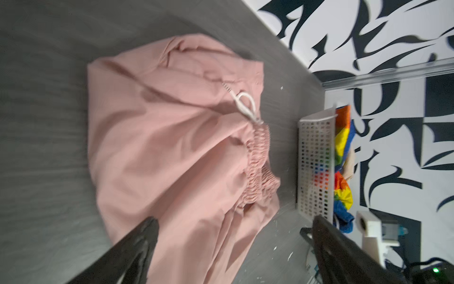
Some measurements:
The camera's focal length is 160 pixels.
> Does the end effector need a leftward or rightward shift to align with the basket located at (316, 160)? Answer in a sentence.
In this image, the basket located at (316, 160) sits on the gripper's right.
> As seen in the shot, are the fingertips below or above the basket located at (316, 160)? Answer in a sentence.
In the shot, the fingertips are below the basket located at (316, 160).
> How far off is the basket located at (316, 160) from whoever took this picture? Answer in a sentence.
The camera's distance to the basket located at (316, 160) comes out to 42.8 centimetres.
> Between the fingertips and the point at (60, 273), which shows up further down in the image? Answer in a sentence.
The point at (60, 273) is further down in the image.
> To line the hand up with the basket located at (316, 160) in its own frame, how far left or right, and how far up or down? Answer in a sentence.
In the gripper's frame, pointing the fingers straight at the basket located at (316, 160) calls for a shift of 22.9 centimetres right and 15.8 centimetres down.
